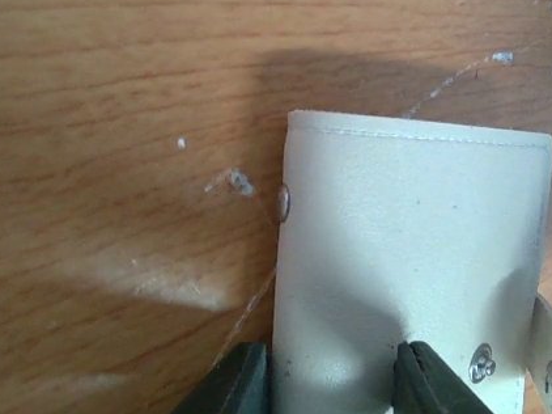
The spot at (213, 231) has a depth from the camera of 9.1 cm.
The z-distance from the camera to the spot at (103, 337) is 8.2 cm.
In camera coordinates, the spot at (164, 294) has a depth of 8.7 cm.
